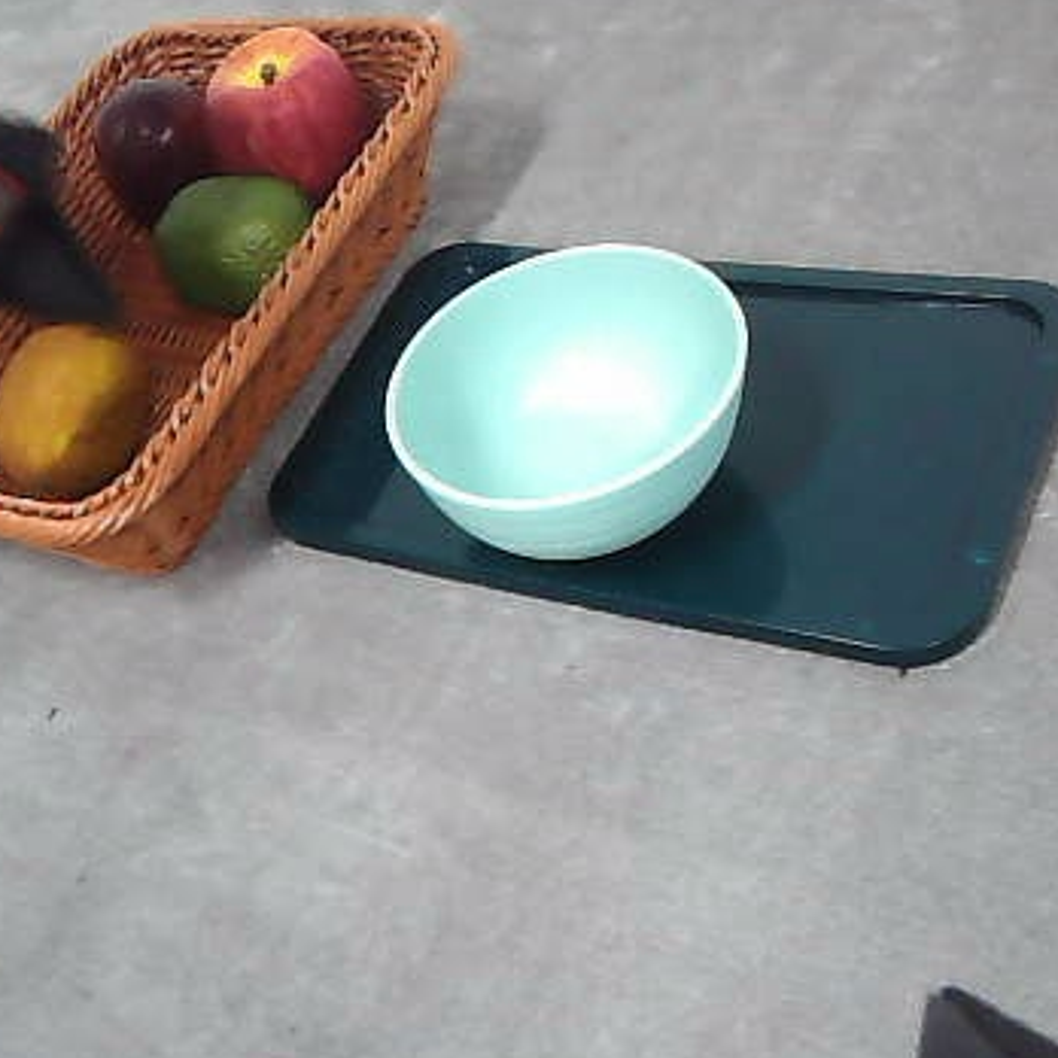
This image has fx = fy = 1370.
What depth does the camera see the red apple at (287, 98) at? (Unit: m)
0.564
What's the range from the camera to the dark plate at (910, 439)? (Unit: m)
0.463
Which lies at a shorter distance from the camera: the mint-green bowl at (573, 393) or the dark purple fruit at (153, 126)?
mint-green bowl
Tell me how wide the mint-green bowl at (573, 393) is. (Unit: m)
0.120
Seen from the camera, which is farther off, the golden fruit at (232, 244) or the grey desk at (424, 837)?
golden fruit
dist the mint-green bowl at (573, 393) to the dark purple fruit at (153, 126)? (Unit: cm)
23.8
